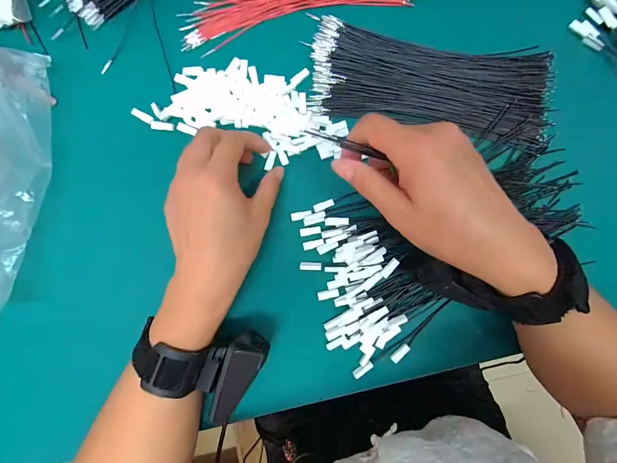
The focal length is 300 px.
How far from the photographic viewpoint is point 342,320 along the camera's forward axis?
0.884 feet

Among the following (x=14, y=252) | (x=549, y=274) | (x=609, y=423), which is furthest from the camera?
(x=14, y=252)

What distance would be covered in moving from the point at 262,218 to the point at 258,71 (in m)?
0.149

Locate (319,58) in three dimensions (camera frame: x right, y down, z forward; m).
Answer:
(0.011, -0.161, 0.278)

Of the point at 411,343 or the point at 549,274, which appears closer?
the point at 549,274

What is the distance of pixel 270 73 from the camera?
0.945ft

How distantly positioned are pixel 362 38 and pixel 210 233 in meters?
0.228

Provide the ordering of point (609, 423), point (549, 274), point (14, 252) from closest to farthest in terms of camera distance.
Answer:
1. point (549, 274)
2. point (609, 423)
3. point (14, 252)

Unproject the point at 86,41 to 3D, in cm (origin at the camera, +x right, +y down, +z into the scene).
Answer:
(-21.3, -18.3, 29.5)

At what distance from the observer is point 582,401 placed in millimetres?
231

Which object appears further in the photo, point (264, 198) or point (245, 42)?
point (245, 42)

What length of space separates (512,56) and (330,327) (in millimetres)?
305

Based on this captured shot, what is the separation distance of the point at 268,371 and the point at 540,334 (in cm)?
24.0

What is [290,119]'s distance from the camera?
0.281 meters

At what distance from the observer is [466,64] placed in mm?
278

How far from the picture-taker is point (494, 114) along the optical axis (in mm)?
277

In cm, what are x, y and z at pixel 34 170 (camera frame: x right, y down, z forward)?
(-23.1, -5.2, 26.4)

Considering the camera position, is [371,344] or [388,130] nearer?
[388,130]

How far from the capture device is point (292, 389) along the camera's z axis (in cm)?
28.2

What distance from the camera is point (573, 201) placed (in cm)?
35.0

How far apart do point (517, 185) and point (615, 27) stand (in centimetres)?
17.6

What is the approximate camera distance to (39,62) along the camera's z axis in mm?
264

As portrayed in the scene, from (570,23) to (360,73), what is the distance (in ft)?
0.700
